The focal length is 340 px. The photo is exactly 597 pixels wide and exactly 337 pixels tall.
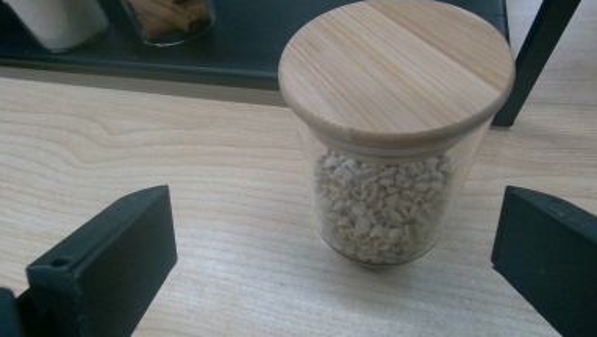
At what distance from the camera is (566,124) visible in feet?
0.576

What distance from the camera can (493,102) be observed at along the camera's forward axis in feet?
0.262

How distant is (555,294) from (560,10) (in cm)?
11.3

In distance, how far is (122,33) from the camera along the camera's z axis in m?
0.272

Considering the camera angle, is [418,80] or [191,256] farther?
[191,256]

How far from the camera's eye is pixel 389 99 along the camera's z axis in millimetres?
85

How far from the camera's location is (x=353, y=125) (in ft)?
0.266

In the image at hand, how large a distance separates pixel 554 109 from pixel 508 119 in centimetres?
3.1

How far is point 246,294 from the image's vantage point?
14.3cm

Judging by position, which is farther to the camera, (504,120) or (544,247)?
(504,120)

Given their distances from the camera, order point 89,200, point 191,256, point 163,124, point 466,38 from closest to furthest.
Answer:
point 466,38 < point 191,256 < point 89,200 < point 163,124

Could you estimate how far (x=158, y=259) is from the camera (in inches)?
3.19

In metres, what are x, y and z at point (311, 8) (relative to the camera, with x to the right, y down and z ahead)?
(0.010, -0.122, 0.260)

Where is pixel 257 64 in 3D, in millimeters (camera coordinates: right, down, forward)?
(-27, -68, 224)

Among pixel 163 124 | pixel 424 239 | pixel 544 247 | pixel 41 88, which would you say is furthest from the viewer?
pixel 41 88

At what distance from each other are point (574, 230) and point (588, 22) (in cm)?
23.5

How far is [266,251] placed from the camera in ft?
0.503

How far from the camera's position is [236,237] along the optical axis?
160 millimetres

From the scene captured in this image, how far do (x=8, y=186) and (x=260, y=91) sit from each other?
0.528 feet

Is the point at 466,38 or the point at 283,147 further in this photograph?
the point at 283,147

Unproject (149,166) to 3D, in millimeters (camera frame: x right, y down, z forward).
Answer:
(-86, -1, 197)

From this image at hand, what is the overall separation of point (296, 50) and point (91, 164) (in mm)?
163

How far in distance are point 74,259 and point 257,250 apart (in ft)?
0.333
